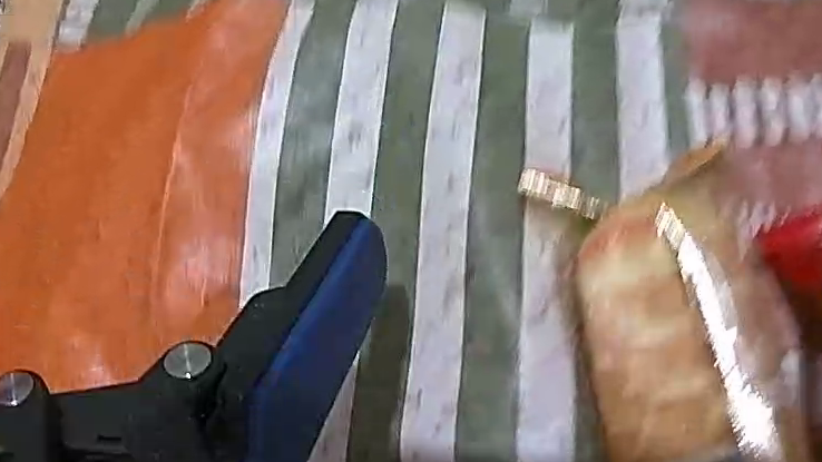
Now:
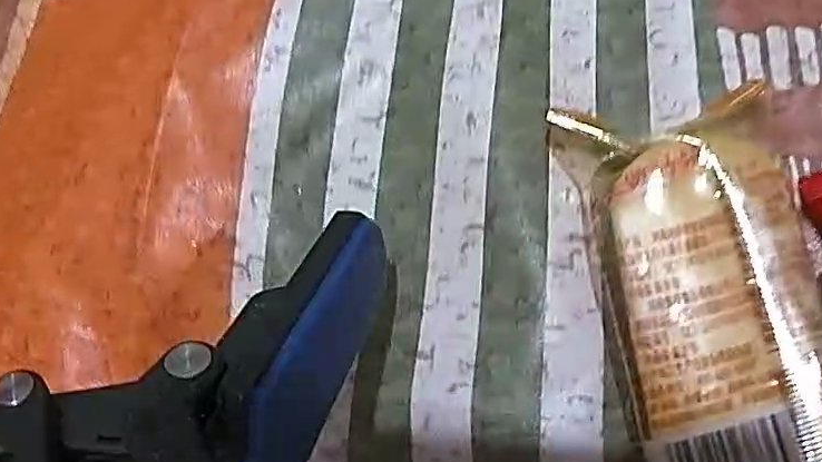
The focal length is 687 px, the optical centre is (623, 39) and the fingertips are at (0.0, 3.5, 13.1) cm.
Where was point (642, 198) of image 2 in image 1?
[605, 260]
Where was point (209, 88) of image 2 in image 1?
[211, 149]
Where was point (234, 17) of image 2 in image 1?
[232, 80]
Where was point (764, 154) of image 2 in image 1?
[727, 209]
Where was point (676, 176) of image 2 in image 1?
[636, 239]
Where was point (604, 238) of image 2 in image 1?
[571, 296]
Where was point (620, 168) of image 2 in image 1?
[587, 231]
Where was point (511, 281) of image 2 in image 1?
[490, 331]
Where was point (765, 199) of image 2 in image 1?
[723, 256]
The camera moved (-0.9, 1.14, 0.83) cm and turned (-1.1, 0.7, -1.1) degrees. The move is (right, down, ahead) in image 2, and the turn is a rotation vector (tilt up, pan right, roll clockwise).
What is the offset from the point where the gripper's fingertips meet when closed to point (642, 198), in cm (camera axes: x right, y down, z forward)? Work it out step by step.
In image 1: (605, 260)
Lens distortion: small
Without the rotation = (605, 260) rotated by (1.1, -0.7, 1.1) degrees = (593, 245)
Shift in x = 593 - 642 = -49 px
Pixels from centre = 593 - 623 = -30 px
Depth = (focal length * move right - pixels from centre * move ahead) / shift = (687 * (-0.9) - (-30) * 0.83) / (-49) = (-618.3 - (-24.9)) / (-49) = -593.4 / (-49) = 12.1 cm
Right of the camera = (x - centre x) * depth / focal length = (642 - 623) * 12.1 / 687 = 0.3 cm
Down from the camera = (y - centre y) * depth / focal length = (198 - 39) * 12.1 / 687 = 2.8 cm
From the fingertips = (right, down, depth) - fingertips = (0.3, 2.8, 12.1) - (0.0, 3.5, 13.1) = (0.3, -0.7, -1.0) cm
Between the fingers? yes
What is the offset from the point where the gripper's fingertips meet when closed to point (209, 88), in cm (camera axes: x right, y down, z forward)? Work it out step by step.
In image 1: (211, 149)
Lens distortion: too large to triangulate
Estimated depth ~ 13.4 cm
Right of the camera ~ -9.3 cm
Down from the camera ~ 1.1 cm
From the fingertips = (right, down, depth) - fingertips = (-9.3, 1.1, 13.4) - (0.0, 3.5, 13.1) = (-9.3, -2.4, 0.3) cm
Between the fingers? no
